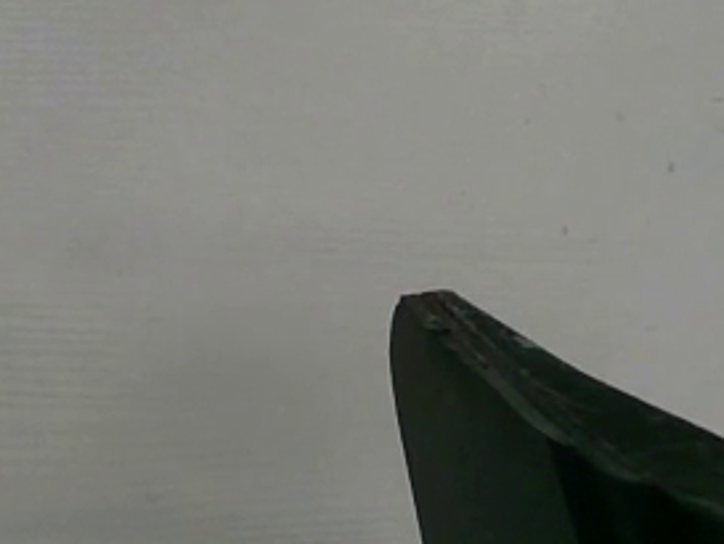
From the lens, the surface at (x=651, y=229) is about 13.7 in away.
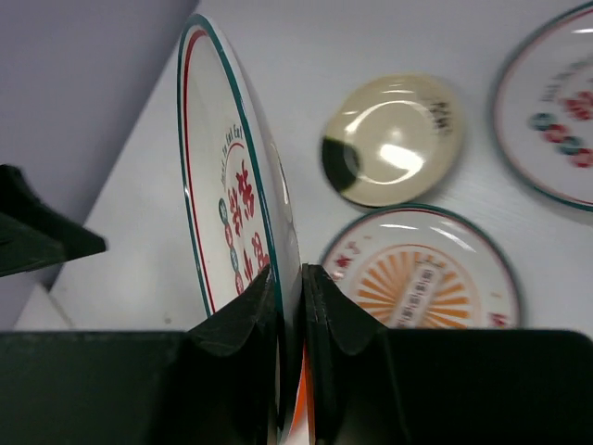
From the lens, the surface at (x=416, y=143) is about 15.3 in away.
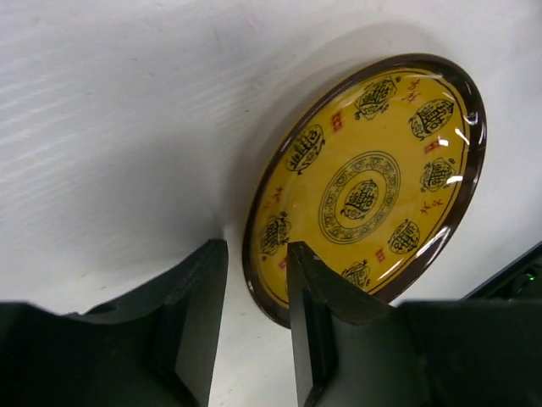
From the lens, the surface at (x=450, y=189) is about 7.8 in away.
